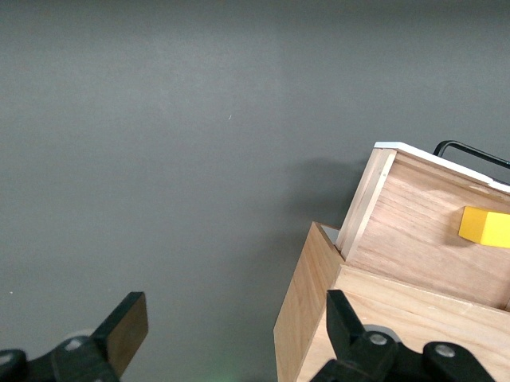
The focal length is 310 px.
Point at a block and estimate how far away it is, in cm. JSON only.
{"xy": [484, 228], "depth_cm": 44.3}
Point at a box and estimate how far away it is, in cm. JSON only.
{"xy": [307, 311], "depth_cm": 47.8}
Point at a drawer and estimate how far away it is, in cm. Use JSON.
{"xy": [415, 222], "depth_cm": 48.7}
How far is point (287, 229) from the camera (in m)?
0.616
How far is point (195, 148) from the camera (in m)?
0.579
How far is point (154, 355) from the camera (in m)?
0.681
